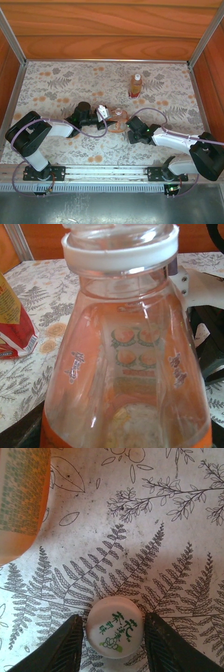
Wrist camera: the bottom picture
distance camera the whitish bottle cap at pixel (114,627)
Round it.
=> 9 cm
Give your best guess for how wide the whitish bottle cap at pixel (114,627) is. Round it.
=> 3 cm
